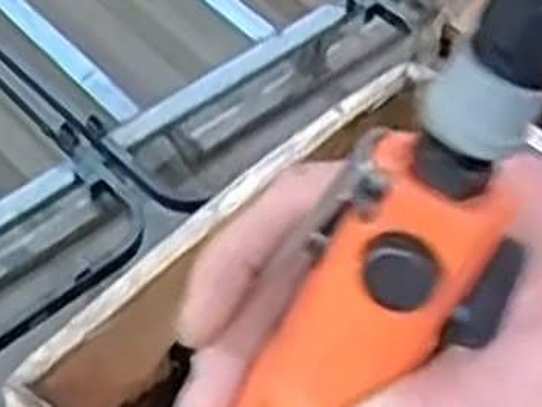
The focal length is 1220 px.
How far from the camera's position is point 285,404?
33.4 centimetres

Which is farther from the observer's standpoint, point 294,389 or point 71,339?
point 71,339

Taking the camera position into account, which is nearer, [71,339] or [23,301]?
[71,339]

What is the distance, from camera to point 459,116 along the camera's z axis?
0.927ft

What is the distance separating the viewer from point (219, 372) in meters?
0.357

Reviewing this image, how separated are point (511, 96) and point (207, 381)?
133 millimetres

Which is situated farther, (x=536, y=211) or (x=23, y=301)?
(x=23, y=301)

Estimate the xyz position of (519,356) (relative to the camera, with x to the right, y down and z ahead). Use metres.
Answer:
(0.061, 0.038, 0.314)

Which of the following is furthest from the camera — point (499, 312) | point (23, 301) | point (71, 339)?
point (23, 301)

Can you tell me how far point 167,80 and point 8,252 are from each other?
0.465 m

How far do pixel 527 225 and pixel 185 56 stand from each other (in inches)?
66.16

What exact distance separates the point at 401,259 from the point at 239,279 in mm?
55

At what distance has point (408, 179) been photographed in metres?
0.295

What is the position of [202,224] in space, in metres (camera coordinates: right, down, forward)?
(-0.039, 0.012, 0.686)

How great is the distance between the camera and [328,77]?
1.994 m

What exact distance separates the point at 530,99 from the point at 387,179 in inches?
1.61

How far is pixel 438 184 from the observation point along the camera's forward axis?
29.7 cm

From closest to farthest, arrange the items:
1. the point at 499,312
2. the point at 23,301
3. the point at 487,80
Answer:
the point at 487,80 < the point at 499,312 < the point at 23,301

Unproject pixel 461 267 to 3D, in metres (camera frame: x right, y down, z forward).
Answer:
(0.045, 0.015, 0.301)

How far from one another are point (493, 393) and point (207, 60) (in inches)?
68.83

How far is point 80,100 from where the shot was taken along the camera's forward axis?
1.718 m

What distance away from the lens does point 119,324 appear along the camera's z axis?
644mm

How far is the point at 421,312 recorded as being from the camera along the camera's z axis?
0.305 metres
